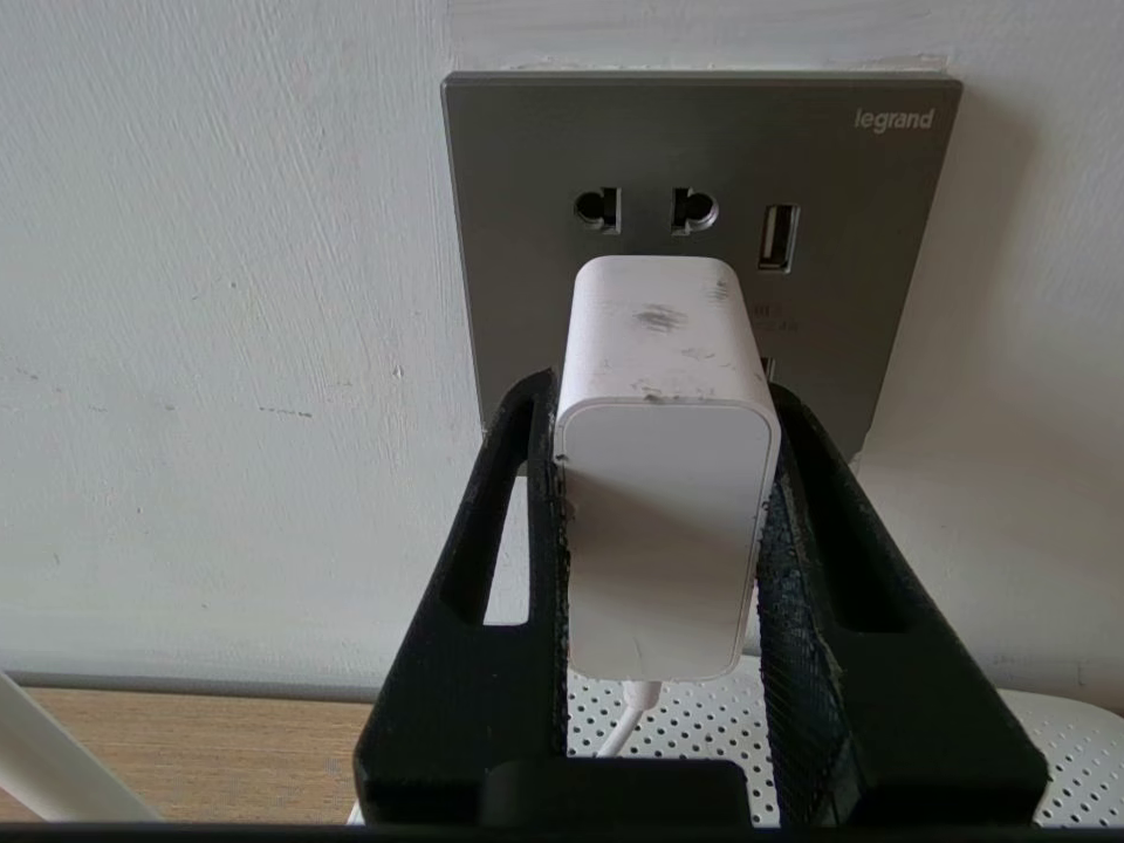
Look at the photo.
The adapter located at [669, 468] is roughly 1.1 inches across.
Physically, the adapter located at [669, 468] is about 2.8 inches in length.
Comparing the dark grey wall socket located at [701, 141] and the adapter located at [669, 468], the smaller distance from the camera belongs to the adapter.
